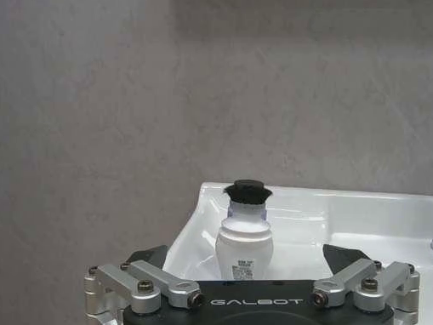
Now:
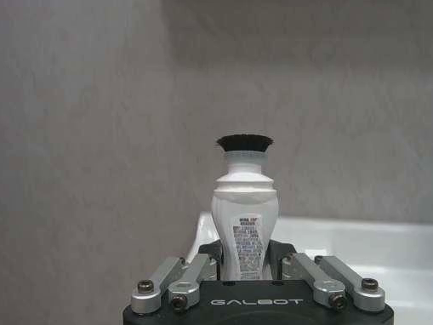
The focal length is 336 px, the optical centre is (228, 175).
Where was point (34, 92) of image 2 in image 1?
[42, 64]
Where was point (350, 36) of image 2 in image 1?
[348, 9]
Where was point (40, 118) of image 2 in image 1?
[48, 90]
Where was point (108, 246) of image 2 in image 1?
[114, 214]
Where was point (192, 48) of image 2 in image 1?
[195, 22]
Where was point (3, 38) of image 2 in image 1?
[12, 12]
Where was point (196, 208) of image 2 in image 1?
[199, 179]
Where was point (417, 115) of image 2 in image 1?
[413, 87]
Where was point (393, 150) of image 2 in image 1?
[389, 122]
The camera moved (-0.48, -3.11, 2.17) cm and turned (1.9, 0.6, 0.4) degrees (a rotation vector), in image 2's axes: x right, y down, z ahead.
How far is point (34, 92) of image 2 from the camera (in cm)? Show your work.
In image 1: (42, 64)
Lens distortion: small
Without the rotation = (42, 64) rotated by (-1.9, -0.6, -0.4) degrees = (39, 77)
Parallax in y = 77 − 92 = -15 px
Pixels from centre = 77 − 175 = -98 px
Depth = (focal length × move down − pixels from centre × move ahead) ÷ parallax = (336 × (-3.11) − (-98) × 2.17) ÷ (-15) = (-1044.96 − (-212.66)) ÷ (-15) = -832.3 ÷ (-15) = 55.5 cm
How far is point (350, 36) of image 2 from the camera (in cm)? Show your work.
In image 1: (348, 9)
Lens distortion: small
Without the rotation = (348, 9) rotated by (-1.9, -0.6, -0.4) degrees = (341, 22)
Parallax in y = 22 − 36 = -14 px
Pixels from centre = 22 − 175 = -153 px
Depth = (focal length × move down − pixels from centre × move ahead) ÷ parallax = (336 × (-3.11) − (-153) × 2.17) ÷ (-14) = (-1044.96 − (-332.01)) ÷ (-14) = -712.95 ÷ (-14) = 50.9 cm
